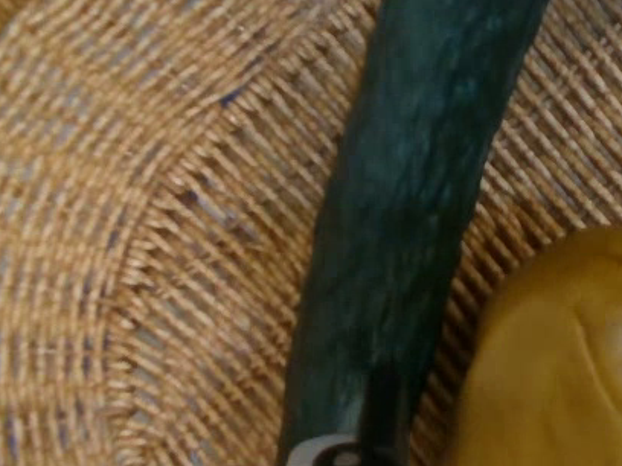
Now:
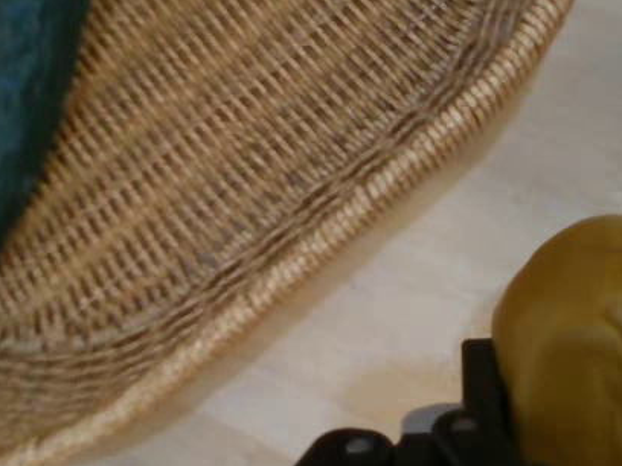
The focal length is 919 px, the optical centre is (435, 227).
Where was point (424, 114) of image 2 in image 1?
out of view
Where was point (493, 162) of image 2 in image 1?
out of view
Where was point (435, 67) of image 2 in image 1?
out of view
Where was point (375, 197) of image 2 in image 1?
out of view
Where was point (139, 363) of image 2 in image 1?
out of view
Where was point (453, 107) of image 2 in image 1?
out of view
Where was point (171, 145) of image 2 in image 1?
hidden
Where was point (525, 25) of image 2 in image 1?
out of view
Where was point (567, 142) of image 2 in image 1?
out of view
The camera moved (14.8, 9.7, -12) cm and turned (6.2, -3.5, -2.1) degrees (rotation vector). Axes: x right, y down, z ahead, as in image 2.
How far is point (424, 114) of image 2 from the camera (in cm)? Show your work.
In image 1: out of view, so can't triangulate
Depth by eye ~ 33.2 cm
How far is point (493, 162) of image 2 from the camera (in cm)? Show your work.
In image 1: out of view, so can't triangulate
Depth by eye ~ 34.5 cm
